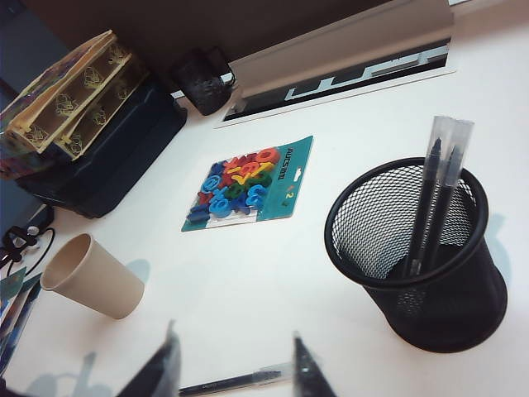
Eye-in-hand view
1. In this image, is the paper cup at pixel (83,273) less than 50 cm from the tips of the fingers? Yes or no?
yes
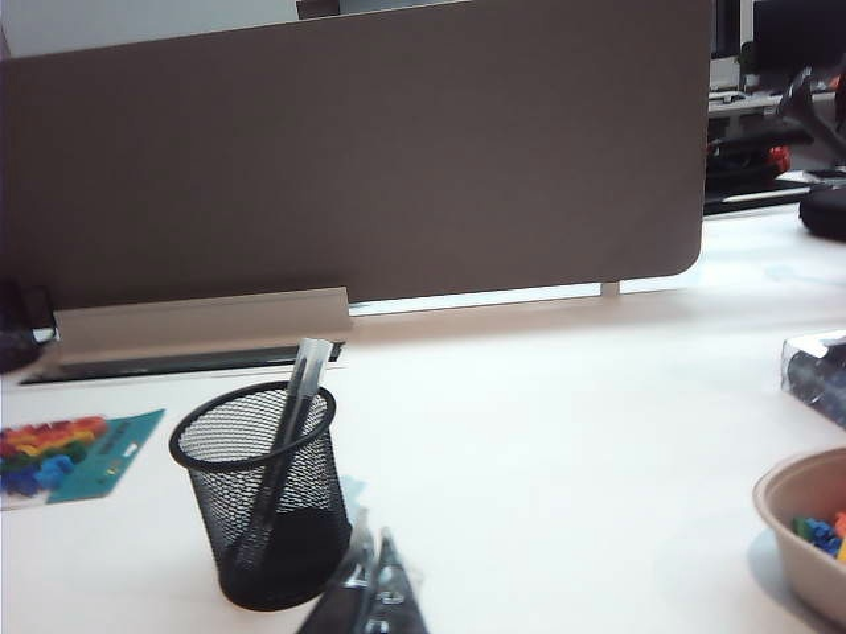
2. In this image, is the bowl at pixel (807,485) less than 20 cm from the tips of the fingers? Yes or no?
no
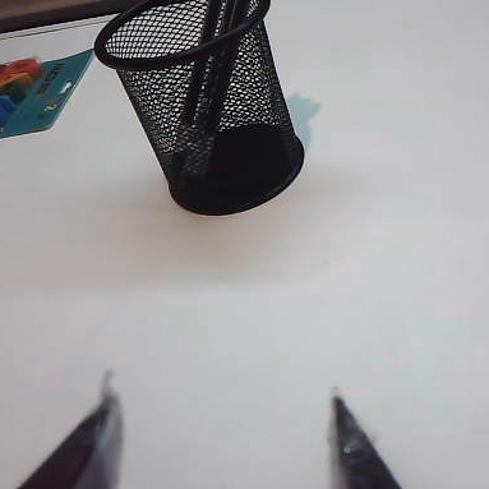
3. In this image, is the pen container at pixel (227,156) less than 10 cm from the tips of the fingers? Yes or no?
no
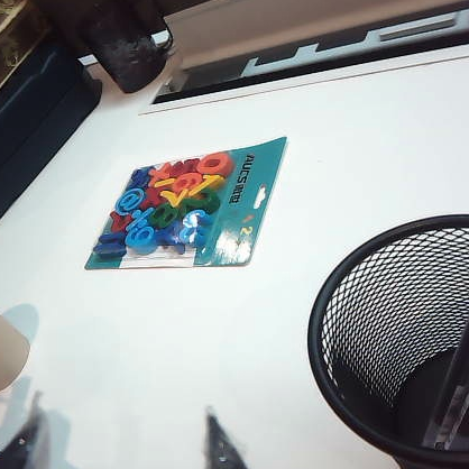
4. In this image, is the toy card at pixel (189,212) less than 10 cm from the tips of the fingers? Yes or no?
no
